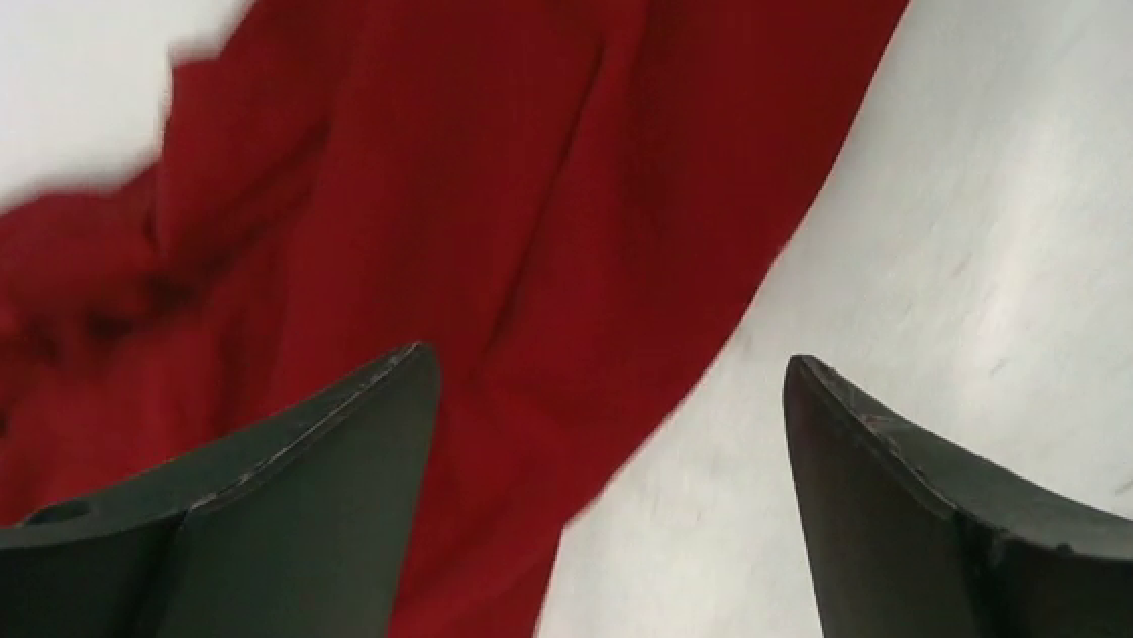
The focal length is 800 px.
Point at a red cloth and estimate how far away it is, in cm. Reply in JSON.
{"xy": [538, 130], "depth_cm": 28.1}
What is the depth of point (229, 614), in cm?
7.7
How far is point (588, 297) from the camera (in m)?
0.288
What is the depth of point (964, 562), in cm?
6.7
